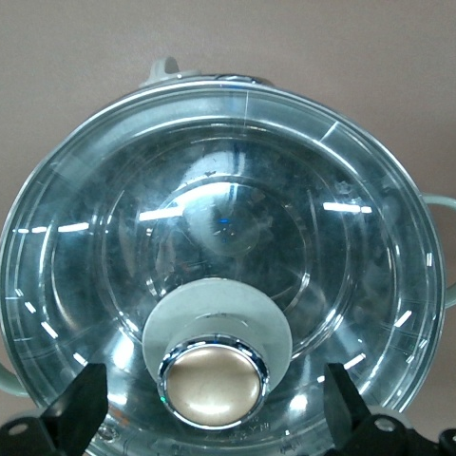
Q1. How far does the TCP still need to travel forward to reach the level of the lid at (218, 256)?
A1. About 1.2 in.

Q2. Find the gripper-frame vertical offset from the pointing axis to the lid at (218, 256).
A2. Up: 1.9 in.

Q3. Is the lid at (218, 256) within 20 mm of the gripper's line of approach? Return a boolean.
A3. False

